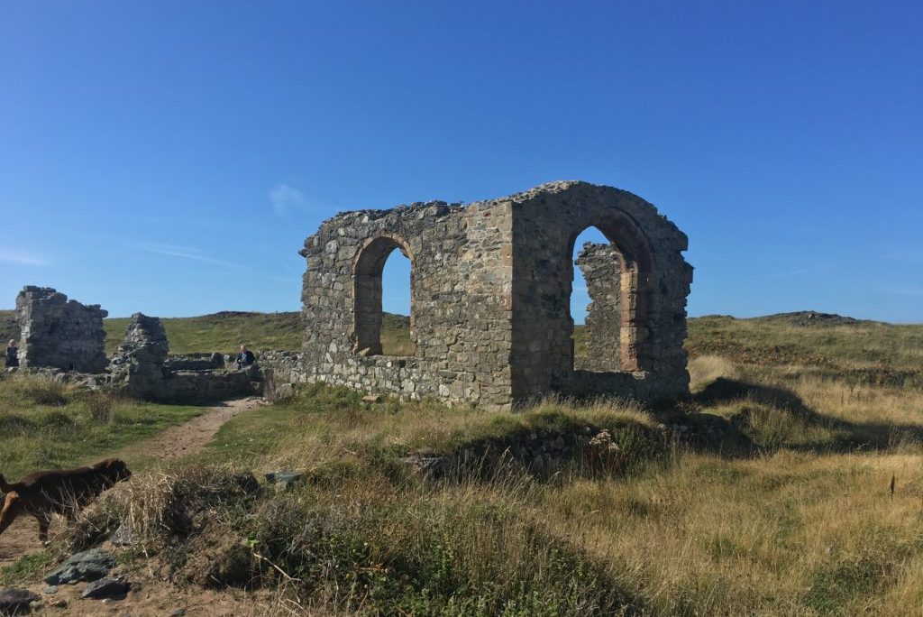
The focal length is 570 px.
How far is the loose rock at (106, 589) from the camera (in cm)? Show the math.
Edges: (84, 589), (130, 589)
True size ≈ 32.7 cm
Size in the image = 130 − 84 = 46 px
Distance = focal length × true size / size in the image = 570 × 32.7 / 46 = 405.2 cm
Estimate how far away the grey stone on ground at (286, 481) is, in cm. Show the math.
Edges: (264, 476), (304, 476)
True size ≈ 39.0 cm
Size in the image = 304 − 264 = 40 px
Distance = focal length × true size / size in the image = 570 × 39.0 / 40 = 555.8 cm
